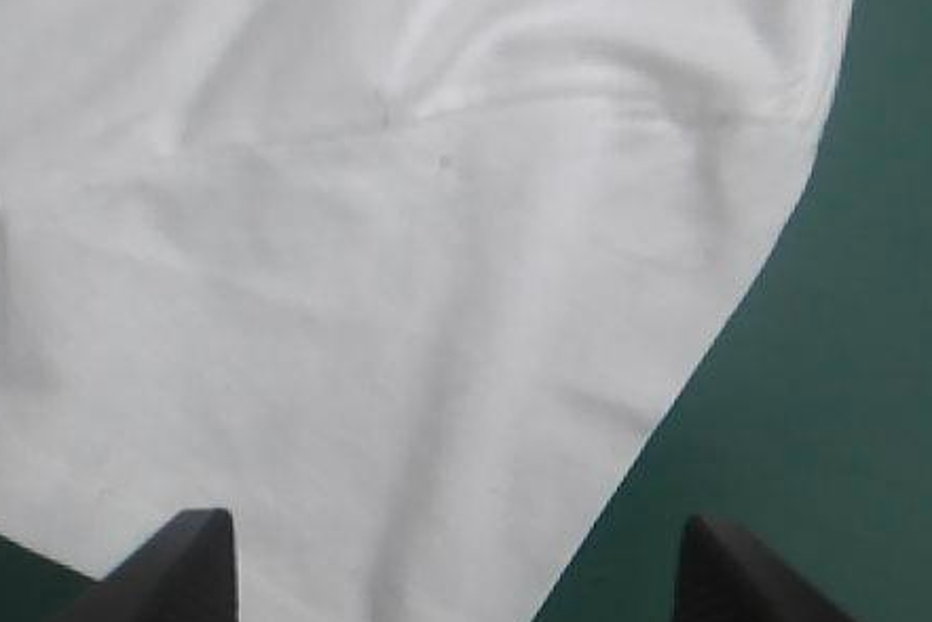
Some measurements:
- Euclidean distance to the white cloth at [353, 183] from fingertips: 7in
